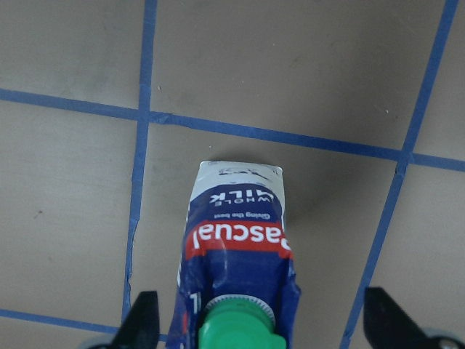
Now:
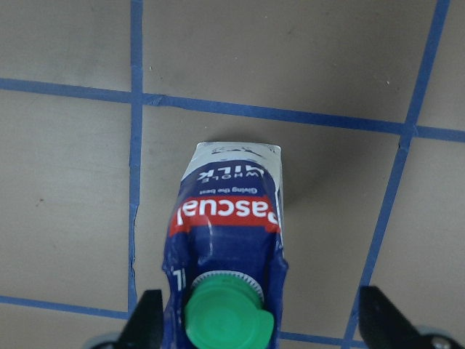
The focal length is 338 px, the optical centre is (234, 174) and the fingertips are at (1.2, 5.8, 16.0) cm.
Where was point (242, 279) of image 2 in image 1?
[255, 304]
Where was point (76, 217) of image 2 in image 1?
[75, 230]
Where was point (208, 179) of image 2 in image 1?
[220, 202]
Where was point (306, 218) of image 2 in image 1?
[303, 238]
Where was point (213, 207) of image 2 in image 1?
[228, 232]
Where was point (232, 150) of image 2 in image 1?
[239, 172]
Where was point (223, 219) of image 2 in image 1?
[238, 244]
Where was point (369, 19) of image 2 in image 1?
[371, 51]
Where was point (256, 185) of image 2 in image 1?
[268, 210]
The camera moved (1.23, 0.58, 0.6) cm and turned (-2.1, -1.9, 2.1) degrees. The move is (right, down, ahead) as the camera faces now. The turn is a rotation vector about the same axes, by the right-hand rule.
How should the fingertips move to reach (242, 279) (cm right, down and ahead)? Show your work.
Match in image 1: (255, 304)
Lens distortion: small
With the camera's turn undone = (255, 304) rotated by (2.1, 1.9, -2.1) degrees = (270, 289)
Disparity in x = 270 - 242 = 28 px
Pixels from centre = 270 - 234 = 36 px
Depth = (focal length * move right - pixels from centre * move ahead) / disparity = (338 * 1.23 - 36 * 0.6) / 28 = (415.74 - 21.6) / 28 = 394.14 / 28 = 14.1 cm
Right of the camera = (x - centre x) * depth / focal length = (242 - 234) * 14.1 / 338 = 0.3 cm
Down from the camera = (y - centre y) * depth / focal length = (279 - 174) * 14.1 / 338 = 4.4 cm
From the fingertips = (right, down, depth) - fingertips = (0.3, 4.4, 14.1) - (1.2, 5.8, 16.0) = (-0.9, -1.4, -1.9) cm
If I closed now, would that point be between the fingertips? maybe
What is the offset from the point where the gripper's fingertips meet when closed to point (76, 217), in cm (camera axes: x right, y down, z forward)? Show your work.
Match in image 1: (75, 230)
Lens distortion: small
With the camera's turn undone = (75, 230) rotated by (2.1, 1.9, -2.1) degrees = (91, 222)
Disparity in x = 91 - 76 = 15 px
Pixels from centre = 91 - 234 = -143 px
Depth = (focal length * move right - pixels from centre * move ahead) / disparity = (338 * 1.23 - (-143) * 0.6) / 15 = (415.74 - (-85.8)) / 15 = 501.54 / 15 = 33.4 cm
Right of the camera = (x - centre x) * depth / focal length = (76 - 234) * 33.4 / 338 = -15.6 cm
Down from the camera = (y - centre y) * depth / focal length = (217 - 174) * 33.4 / 338 = 4.2 cm
From the fingertips = (right, down, depth) - fingertips = (-15.6, 4.2, 33.4) - (1.2, 5.8, 16.0) = (-16.8, -1.6, 17.4) cm
If I closed now, would that point be between the fingertips? no
